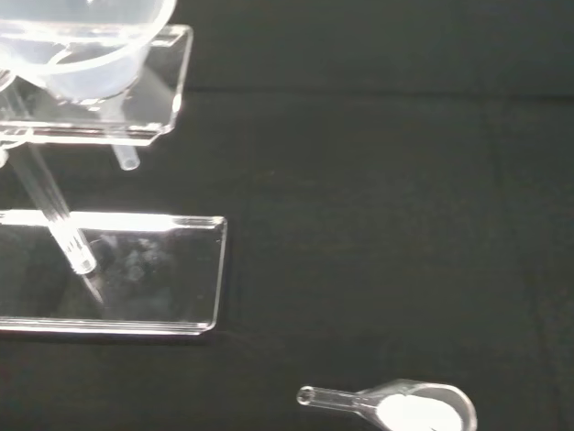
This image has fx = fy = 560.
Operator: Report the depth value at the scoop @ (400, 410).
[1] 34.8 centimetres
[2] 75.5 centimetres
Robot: [1] 34.8 centimetres
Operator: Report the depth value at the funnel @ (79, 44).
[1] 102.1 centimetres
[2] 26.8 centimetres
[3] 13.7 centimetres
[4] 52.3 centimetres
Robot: [2] 26.8 centimetres
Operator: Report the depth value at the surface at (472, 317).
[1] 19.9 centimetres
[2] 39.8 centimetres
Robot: [2] 39.8 centimetres
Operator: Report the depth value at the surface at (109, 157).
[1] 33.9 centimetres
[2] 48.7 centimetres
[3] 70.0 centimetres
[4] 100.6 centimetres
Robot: [2] 48.7 centimetres
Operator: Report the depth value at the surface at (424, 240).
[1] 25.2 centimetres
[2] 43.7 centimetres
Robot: [2] 43.7 centimetres
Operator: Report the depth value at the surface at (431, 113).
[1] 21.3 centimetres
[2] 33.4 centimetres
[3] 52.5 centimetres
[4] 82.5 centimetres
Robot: [3] 52.5 centimetres
